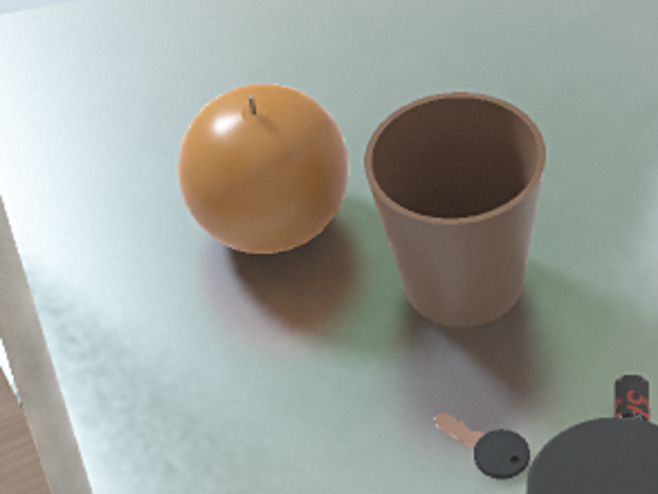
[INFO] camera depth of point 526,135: 92.9 cm.
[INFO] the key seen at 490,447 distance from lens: 91.2 cm.
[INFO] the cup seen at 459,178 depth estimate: 96.8 cm.
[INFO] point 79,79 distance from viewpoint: 108.6 cm.
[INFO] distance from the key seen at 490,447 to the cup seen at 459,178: 12.6 cm.
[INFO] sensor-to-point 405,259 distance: 93.2 cm.
